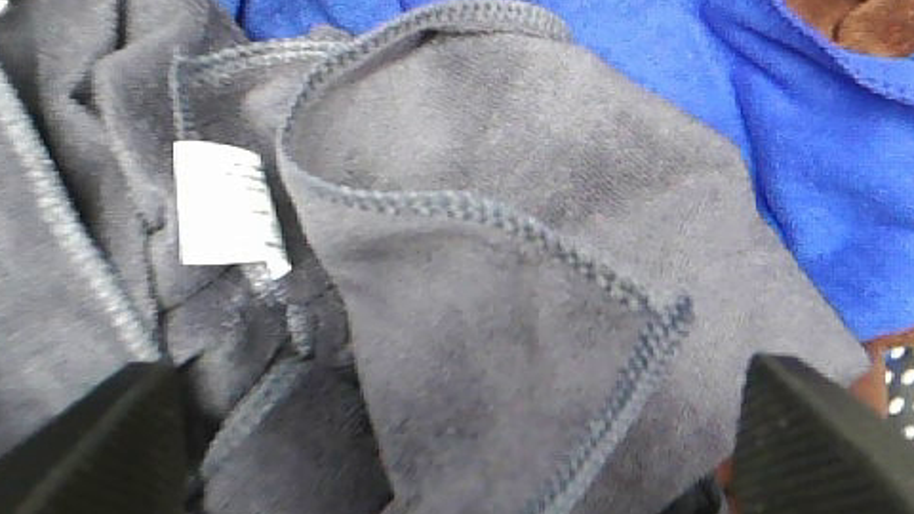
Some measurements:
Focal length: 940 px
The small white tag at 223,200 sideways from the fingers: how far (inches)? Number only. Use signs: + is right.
-1.9
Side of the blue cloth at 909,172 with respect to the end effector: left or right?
right
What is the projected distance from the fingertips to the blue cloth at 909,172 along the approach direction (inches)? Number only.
5.9
